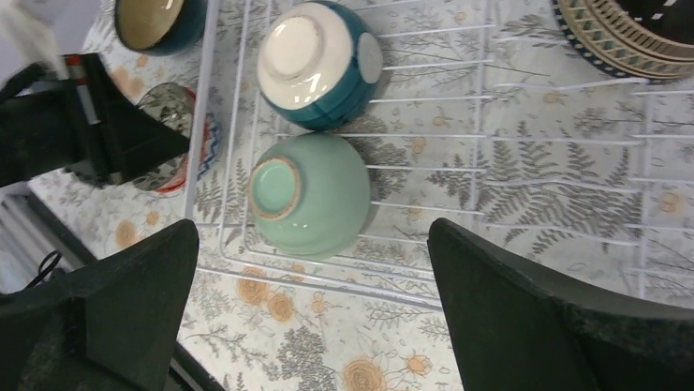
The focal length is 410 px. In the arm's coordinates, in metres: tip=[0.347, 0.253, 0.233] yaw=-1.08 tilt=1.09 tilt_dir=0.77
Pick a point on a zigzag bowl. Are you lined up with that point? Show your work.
Zigzag bowl: pixel (635, 15)
Going straight down, the gripper lands at: (438, 234)
Error right in the image: about 0.129 m
Error up in the image: about 0.112 m
Image right, in the arm's axes = (cos(yaw), sin(yaw)) = (cos(-1.08), sin(-1.08)) = (0.471, -0.882)
Image up, in the arm's axes = (-sin(yaw), cos(yaw)) = (0.882, 0.471)
Move = error right * image right + error up * image up = 0.129 * (0.471, -0.882) + 0.112 * (0.882, 0.471) = (0.160, -0.061) m
Goal = tip + move = (0.347, 0.253) + (0.160, -0.061) = (0.507, 0.192) m
Distance to move = sqrt(0.160^2 + (-0.061)^2) = 0.171 m
Lined up (within 0.02 m)? 0.171 >= 0.02, so no
